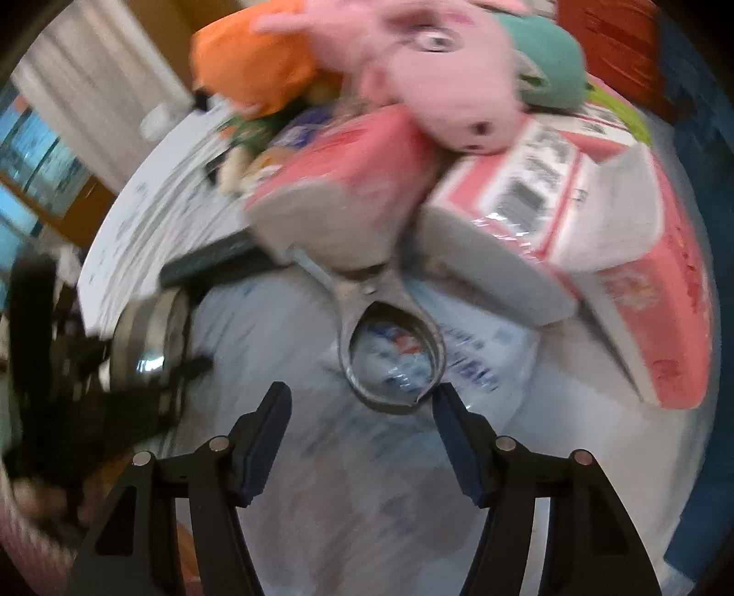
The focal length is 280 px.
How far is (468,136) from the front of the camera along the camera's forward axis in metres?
0.104

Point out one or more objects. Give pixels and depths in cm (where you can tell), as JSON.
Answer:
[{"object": "metal clamp", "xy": [364, 286], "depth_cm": 13.4}, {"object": "white-and-blue packet", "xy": [467, 366]}]

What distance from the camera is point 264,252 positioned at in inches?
7.32

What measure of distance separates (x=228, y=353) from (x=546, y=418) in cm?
20.7

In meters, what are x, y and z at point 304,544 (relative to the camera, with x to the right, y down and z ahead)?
(-0.034, 0.137, 0.124)

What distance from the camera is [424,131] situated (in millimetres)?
121

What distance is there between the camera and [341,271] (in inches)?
5.51

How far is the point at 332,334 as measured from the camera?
17.1cm

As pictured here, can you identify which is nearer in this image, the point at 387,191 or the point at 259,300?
the point at 387,191

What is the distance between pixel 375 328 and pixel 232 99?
0.234 m

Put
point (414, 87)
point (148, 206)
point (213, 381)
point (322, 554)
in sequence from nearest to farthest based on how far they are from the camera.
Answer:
1. point (414, 87)
2. point (322, 554)
3. point (213, 381)
4. point (148, 206)

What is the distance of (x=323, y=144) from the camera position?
12.8cm

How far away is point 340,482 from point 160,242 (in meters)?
0.324

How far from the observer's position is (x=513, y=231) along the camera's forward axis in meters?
0.105

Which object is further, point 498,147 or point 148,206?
point 148,206

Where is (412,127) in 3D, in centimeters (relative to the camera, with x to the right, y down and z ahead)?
(2.6, -9.5, 12.0)

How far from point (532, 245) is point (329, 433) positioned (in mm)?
140

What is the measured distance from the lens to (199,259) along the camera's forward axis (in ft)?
0.659
